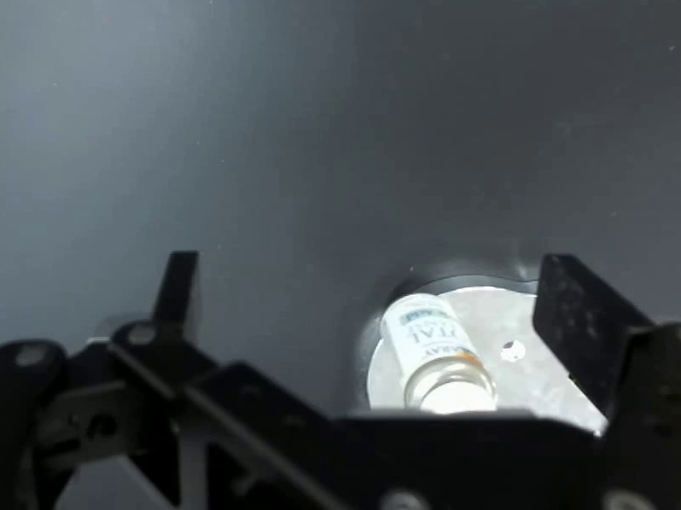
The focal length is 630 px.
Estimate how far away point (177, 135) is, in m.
0.402
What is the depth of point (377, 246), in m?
0.425
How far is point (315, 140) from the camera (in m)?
0.402
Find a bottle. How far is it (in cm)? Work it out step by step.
Position in the image: (446, 383)
Opposite edges: (400, 368), (471, 345)
Apparent span = √((471 - 400)² + (368 - 345)²) = 75 px
Actual span ≈ 4.2 cm
Distance from the camera = focal length · actual span / apparent span = 630 · 4.2 / 75 = 35.3 cm
